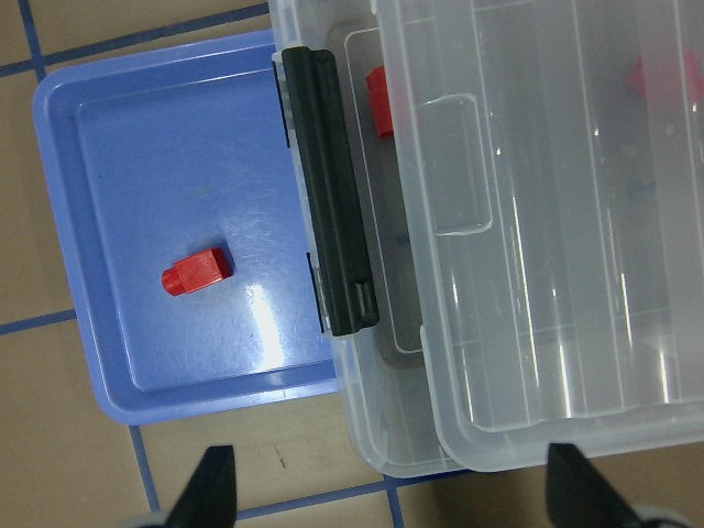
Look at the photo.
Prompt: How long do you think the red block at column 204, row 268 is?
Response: 63 millimeters

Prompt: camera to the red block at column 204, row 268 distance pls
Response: 470 millimeters

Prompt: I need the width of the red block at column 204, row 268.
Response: 30 millimeters

